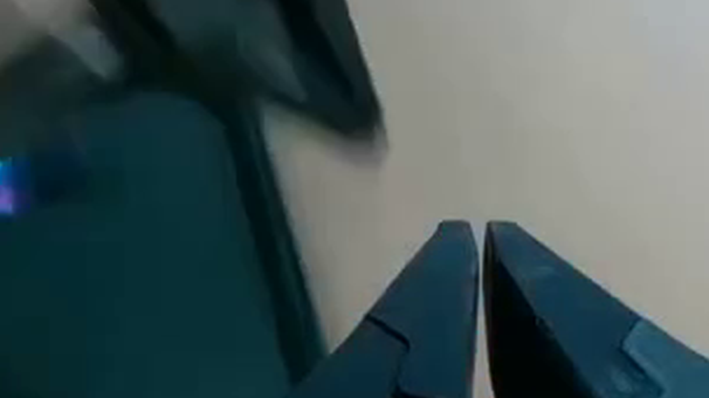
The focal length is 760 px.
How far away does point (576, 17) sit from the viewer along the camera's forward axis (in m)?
0.370

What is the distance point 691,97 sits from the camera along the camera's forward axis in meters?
0.347

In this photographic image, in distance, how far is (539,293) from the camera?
0.267ft

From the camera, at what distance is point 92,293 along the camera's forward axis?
361 mm

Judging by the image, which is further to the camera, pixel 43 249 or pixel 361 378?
pixel 43 249

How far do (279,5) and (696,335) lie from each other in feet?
0.728

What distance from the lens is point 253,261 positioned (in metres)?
0.353

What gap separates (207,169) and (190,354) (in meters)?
0.086

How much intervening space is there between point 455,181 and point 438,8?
95 mm

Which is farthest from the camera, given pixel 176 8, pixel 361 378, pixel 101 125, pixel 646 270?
pixel 101 125

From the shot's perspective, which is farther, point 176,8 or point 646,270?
point 646,270

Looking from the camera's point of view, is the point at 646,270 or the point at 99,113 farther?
the point at 99,113

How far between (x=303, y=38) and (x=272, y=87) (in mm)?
17

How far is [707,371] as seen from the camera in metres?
0.065

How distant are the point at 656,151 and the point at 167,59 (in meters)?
0.234

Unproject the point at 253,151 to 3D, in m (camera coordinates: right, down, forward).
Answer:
(-0.047, -0.024, 0.371)

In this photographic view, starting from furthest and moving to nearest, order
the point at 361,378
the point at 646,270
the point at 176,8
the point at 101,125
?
1. the point at 101,125
2. the point at 646,270
3. the point at 176,8
4. the point at 361,378

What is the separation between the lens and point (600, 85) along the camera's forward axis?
35.6 cm

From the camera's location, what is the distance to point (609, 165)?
343 mm

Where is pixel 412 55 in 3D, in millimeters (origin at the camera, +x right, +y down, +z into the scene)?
(30, -72, 377)

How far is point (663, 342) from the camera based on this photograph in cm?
7.1

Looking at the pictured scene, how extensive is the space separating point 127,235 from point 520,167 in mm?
185

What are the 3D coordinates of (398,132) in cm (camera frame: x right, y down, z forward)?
(2.2, -3.3, 36.5)
